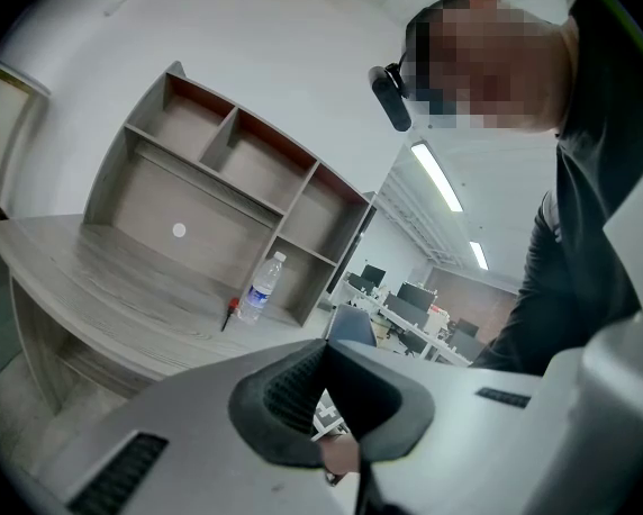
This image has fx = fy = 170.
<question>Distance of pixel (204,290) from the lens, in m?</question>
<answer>0.455</answer>
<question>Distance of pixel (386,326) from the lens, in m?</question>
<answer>2.736</answer>
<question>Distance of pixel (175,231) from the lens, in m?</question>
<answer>0.475</answer>
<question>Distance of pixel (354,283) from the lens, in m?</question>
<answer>3.490</answer>
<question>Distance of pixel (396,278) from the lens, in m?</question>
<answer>4.389</answer>
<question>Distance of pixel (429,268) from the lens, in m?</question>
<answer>4.805</answer>
